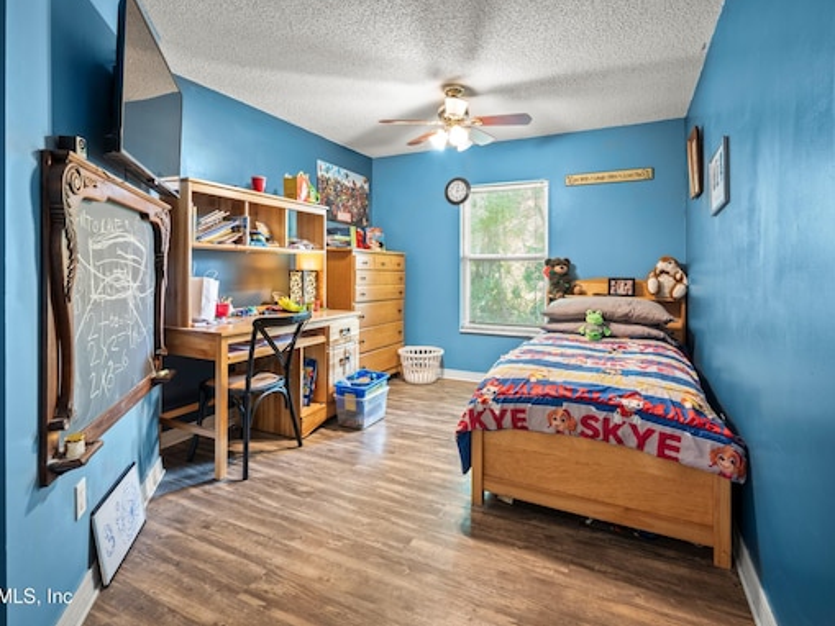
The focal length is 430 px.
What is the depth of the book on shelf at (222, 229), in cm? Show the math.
Endpoints: (196, 234), (247, 234)
Physical size ≈ 34.9 cm
Apparent size = 247 − 196 = 51 px
Depth = focal length × physical size ÷ apparent size = 430 × 34.9 ÷ 51 = 294.3 cm
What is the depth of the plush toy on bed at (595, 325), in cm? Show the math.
Endpoints: (580, 330), (610, 330)
Physical size ≈ 24.6 cm
Apparent size = 610 − 580 = 30 px
Depth = focal length × physical size ÷ apparent size = 430 × 24.6 ÷ 30 = 352.6 cm
